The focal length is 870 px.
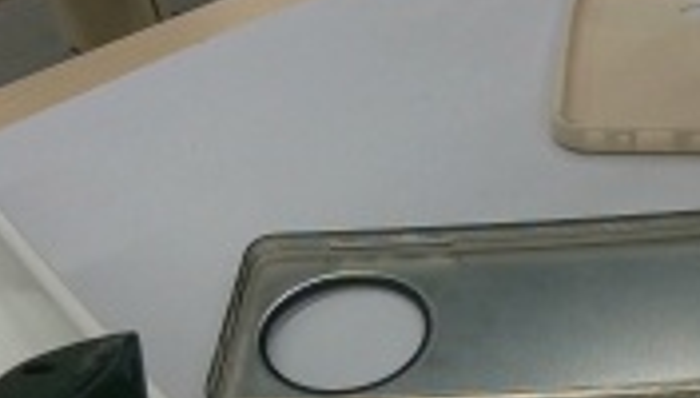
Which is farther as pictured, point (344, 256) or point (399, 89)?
point (399, 89)

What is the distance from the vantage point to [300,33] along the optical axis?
478 mm

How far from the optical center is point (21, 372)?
8.7 cm

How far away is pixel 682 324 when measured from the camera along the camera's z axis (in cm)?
25.4

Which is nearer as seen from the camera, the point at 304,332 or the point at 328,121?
the point at 304,332

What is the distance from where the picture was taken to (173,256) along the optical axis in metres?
0.329

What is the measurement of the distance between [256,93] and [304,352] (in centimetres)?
18.5

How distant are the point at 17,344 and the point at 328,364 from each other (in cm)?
10.5

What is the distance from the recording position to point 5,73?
224.0 cm

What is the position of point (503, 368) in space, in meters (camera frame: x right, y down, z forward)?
(0.046, 0.050, 0.250)

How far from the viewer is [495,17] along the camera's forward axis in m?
0.456

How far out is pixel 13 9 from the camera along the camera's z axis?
2.529 metres

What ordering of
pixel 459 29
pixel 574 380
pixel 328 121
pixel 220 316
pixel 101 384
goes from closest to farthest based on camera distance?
pixel 101 384, pixel 574 380, pixel 220 316, pixel 328 121, pixel 459 29

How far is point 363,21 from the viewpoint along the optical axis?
0.478m

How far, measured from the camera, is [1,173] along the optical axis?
1.321 ft

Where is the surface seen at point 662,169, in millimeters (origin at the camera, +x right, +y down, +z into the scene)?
(121, -12, 325)

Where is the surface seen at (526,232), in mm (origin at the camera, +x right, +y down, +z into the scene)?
(63, 12, 302)

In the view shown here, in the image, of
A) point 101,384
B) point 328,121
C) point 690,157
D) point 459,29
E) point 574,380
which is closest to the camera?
point 101,384

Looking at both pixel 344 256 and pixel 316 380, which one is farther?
pixel 344 256

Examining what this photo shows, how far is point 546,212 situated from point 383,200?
63 millimetres

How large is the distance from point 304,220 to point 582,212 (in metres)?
0.105

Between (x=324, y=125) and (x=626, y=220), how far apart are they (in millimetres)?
149

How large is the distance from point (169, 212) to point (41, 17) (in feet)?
7.506
